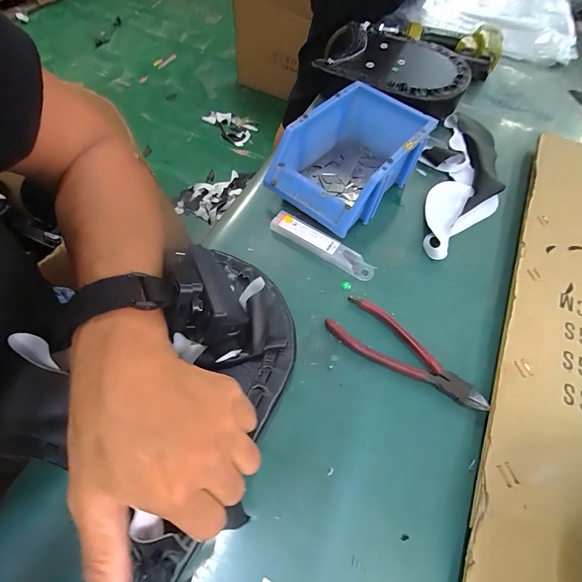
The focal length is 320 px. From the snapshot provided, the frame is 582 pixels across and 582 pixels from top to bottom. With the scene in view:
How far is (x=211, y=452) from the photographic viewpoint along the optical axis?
16.8 centimetres

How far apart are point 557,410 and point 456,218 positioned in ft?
0.751

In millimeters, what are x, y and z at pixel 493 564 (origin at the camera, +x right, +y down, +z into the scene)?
(143, 193, 229)

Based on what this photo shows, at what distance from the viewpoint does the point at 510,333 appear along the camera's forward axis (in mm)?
318

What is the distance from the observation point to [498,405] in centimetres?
28.4

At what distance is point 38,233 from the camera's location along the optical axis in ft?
0.806

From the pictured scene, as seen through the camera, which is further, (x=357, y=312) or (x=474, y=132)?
(x=474, y=132)

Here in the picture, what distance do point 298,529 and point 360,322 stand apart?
18.2cm

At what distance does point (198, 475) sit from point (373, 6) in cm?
91.1

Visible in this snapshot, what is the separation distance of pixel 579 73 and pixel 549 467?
0.825 m

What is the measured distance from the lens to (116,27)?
1995mm

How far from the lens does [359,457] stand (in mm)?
265

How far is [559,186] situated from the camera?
48.1 centimetres

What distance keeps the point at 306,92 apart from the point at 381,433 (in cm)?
88.0

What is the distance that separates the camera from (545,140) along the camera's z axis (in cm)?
45.8

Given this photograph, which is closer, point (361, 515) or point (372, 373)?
point (361, 515)

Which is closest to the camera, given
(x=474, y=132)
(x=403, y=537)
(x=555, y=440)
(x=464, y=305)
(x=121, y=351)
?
(x=121, y=351)

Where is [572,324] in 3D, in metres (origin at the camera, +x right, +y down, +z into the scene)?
(0.283, 0.034, 0.327)

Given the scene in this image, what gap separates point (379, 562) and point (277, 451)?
10.4 cm

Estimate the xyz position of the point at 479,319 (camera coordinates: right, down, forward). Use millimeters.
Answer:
(199, 30, 342)

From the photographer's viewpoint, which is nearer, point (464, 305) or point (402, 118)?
point (464, 305)

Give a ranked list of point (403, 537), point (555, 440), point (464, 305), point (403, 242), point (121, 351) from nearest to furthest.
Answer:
1. point (121, 351)
2. point (403, 537)
3. point (555, 440)
4. point (464, 305)
5. point (403, 242)

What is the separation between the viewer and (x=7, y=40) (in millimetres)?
185
